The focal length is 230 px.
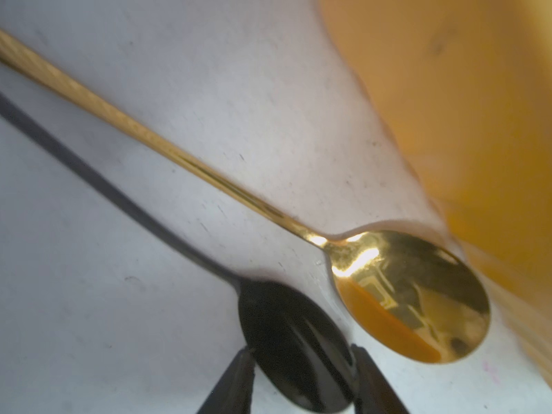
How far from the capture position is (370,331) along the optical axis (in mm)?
87

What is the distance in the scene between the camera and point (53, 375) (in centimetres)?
9.9

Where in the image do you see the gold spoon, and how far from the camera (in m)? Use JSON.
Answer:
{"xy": [412, 294], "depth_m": 0.085}

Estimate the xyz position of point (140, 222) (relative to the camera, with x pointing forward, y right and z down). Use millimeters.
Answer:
(89, -50, 6)

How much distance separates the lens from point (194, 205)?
0.09 meters

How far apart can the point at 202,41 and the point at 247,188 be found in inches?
1.85

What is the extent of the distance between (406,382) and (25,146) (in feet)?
0.57

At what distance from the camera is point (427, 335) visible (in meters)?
0.09

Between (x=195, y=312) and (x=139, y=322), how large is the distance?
0.02 metres

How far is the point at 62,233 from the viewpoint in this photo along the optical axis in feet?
0.30

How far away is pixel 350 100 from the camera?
0.08m

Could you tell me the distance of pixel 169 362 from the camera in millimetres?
98

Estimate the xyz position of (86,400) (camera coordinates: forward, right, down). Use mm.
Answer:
(101, -82, 78)

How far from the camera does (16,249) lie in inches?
3.63

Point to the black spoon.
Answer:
(283, 322)

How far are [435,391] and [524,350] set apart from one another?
0.134 feet

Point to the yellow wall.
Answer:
[494,107]
